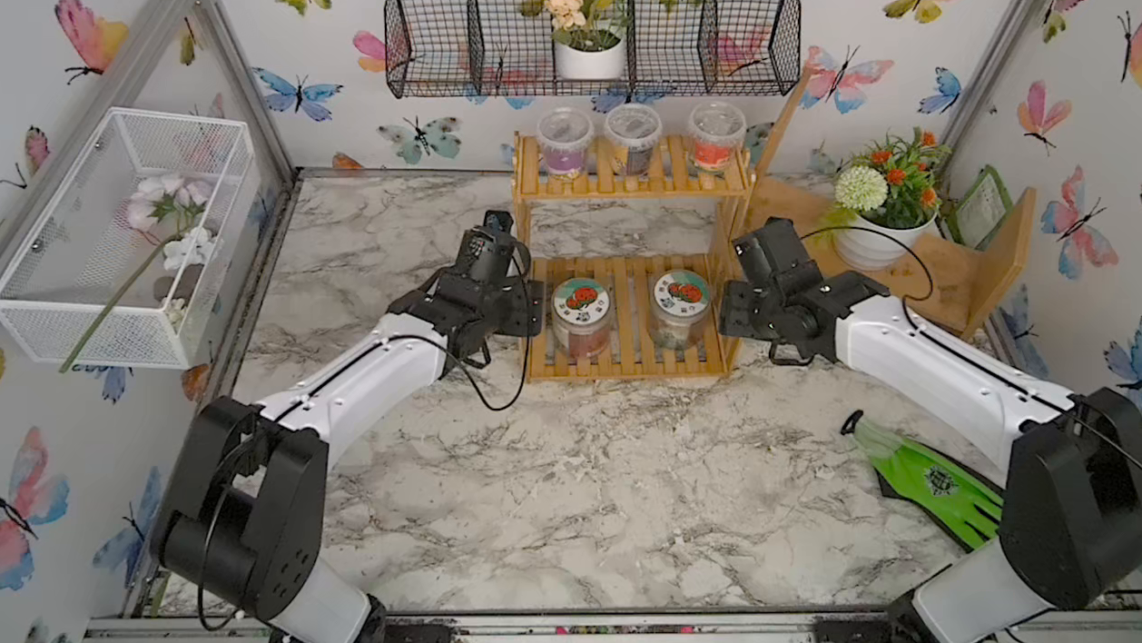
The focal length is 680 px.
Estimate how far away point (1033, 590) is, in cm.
48.2
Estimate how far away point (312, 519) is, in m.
0.466
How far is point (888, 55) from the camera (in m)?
1.079
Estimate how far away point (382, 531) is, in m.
0.849
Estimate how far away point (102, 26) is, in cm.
82.2
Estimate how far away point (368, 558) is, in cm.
82.6
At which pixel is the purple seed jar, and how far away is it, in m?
(564, 133), 0.805 m
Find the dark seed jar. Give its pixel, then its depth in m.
(635, 126), 0.816 m
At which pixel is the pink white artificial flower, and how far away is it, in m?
(161, 206), 0.756 m
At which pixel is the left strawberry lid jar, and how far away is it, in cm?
(579, 307), 92.5 cm
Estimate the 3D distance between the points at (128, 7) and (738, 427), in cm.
96.4
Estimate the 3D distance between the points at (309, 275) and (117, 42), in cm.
41.7
